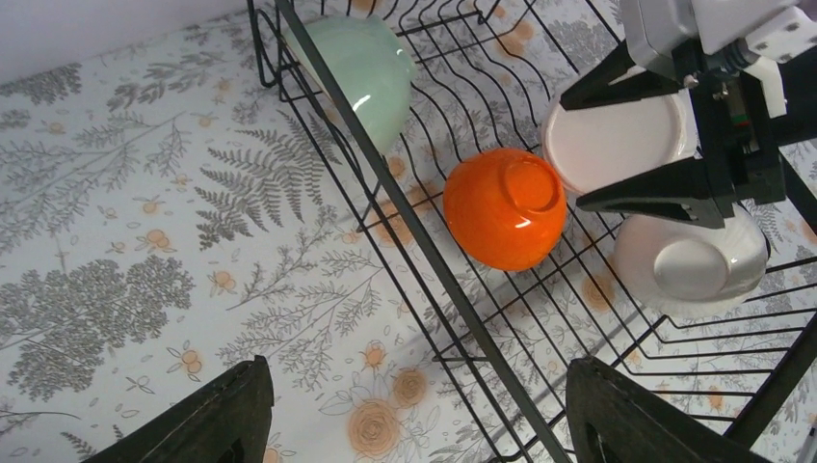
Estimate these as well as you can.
How far left or right should I steer the arm to line up with the mint-green bowl seen at x=359, y=68? Answer: left by 4.0 centimeters
Please estimate how far the mint-green bowl seen at x=359, y=68 lies ahead of the gripper tips along its pointing axis. Answer: 23.7 centimeters
